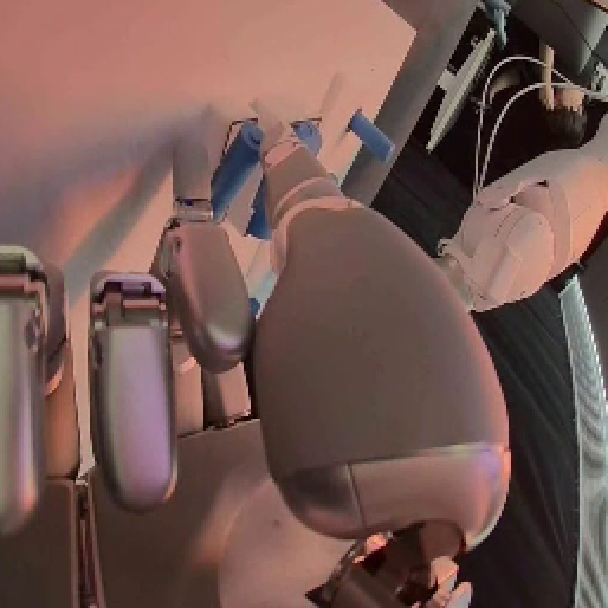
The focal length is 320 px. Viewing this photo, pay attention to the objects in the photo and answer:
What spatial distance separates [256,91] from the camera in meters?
0.14

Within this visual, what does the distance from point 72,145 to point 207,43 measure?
5.9 cm

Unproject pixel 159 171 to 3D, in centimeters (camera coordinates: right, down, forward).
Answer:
(-6.0, -4.4, 11.9)

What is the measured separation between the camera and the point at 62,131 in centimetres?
7.1

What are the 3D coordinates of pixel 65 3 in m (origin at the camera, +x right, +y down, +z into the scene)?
(-0.060, -0.060, 0.050)

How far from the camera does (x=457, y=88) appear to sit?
52.70 inches

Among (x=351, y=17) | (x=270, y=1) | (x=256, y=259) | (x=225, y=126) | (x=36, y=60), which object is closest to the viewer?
(x=36, y=60)

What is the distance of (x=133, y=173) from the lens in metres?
0.11

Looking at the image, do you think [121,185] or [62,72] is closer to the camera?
[62,72]

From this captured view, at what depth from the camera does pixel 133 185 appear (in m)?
0.11

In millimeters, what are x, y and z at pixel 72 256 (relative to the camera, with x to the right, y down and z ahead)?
(-91, -12, 103)

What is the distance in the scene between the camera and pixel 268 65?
13.4 cm

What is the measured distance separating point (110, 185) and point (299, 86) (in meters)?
0.12

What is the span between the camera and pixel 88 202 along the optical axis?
0.316 feet

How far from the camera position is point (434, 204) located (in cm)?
196.8

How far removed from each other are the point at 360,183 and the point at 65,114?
479mm

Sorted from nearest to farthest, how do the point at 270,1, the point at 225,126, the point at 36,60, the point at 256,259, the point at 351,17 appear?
1. the point at 36,60
2. the point at 270,1
3. the point at 225,126
4. the point at 351,17
5. the point at 256,259

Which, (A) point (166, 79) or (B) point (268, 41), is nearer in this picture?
(A) point (166, 79)

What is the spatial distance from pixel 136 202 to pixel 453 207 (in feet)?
7.23

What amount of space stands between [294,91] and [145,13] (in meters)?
0.11

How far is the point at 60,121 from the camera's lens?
0.07 metres

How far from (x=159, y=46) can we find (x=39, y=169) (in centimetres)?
5.2

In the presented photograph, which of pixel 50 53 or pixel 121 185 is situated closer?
pixel 50 53
